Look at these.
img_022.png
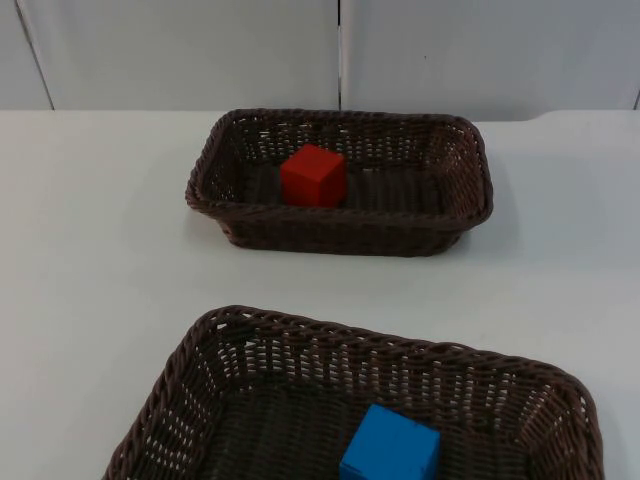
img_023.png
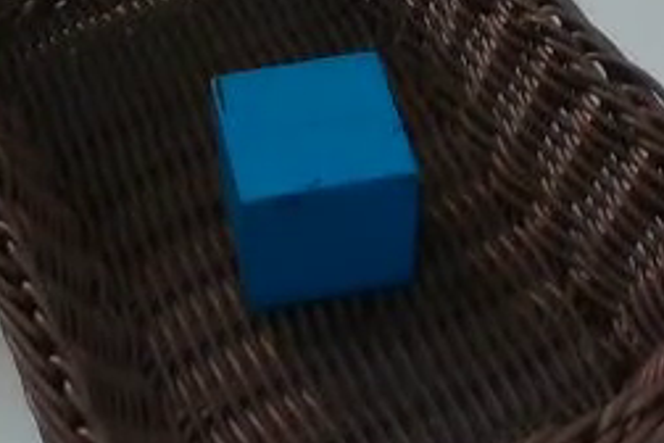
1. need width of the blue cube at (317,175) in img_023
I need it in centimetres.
roughly 5.5 cm
